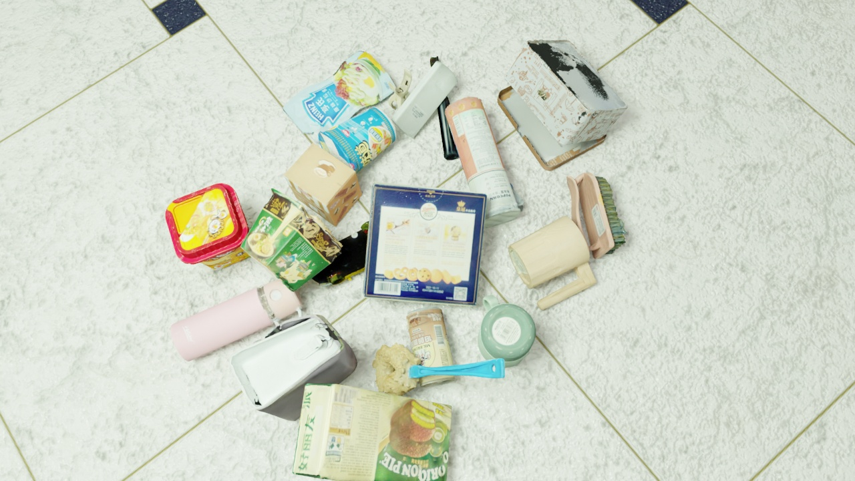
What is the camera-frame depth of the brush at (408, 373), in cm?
87.8
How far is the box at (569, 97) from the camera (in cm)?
107.5
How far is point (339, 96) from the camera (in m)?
1.101
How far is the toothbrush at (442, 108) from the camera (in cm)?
111.3
